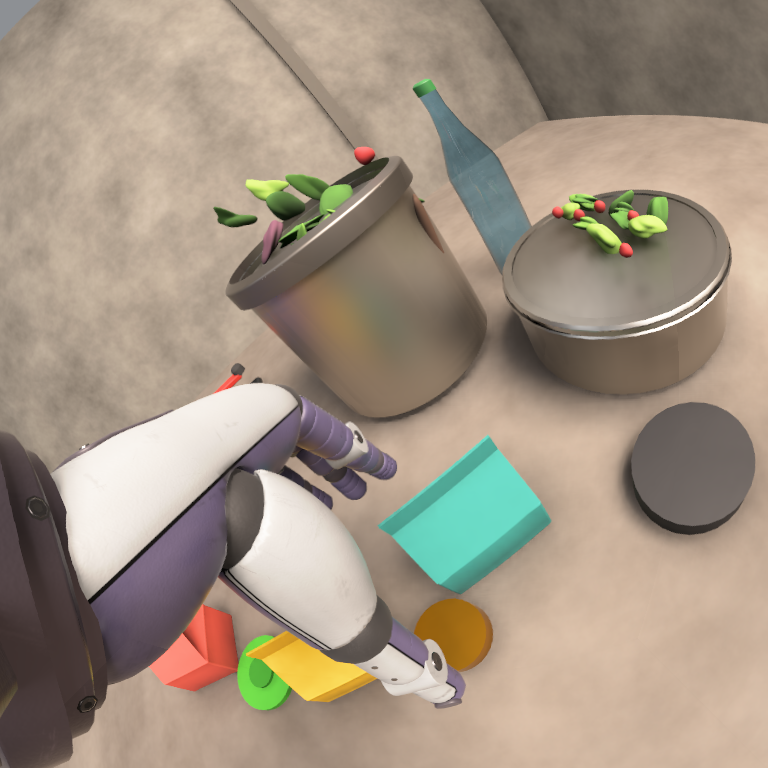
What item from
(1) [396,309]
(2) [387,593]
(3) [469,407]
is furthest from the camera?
(3) [469,407]

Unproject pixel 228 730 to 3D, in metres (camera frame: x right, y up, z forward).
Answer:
(-0.149, -0.332, 0.228)

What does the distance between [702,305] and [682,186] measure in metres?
0.340

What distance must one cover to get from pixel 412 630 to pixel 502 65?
1.838m

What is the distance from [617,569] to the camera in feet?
0.594

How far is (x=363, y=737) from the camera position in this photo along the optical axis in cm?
18.4

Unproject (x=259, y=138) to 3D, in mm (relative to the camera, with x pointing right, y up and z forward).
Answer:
(-417, 822, 1025)

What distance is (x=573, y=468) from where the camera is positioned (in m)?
0.245

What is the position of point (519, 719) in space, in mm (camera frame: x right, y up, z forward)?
(81, -199, 150)

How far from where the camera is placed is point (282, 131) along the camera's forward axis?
1.040 m

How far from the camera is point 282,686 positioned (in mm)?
239

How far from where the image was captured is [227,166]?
103.3cm

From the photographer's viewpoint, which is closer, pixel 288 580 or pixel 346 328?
pixel 288 580

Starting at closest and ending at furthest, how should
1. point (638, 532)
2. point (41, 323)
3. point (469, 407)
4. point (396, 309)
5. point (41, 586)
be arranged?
point (41, 586), point (638, 532), point (396, 309), point (469, 407), point (41, 323)

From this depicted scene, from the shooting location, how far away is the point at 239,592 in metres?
0.074

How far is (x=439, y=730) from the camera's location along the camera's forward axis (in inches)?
6.59

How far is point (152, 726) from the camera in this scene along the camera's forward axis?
0.261 meters

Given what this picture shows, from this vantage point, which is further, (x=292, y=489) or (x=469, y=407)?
(x=469, y=407)

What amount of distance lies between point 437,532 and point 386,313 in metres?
0.176

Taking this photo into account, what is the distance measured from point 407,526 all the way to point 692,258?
0.270 m

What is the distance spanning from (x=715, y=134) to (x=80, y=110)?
5.576ft

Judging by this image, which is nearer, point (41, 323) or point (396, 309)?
point (396, 309)

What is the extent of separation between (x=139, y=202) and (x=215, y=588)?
3.966 feet
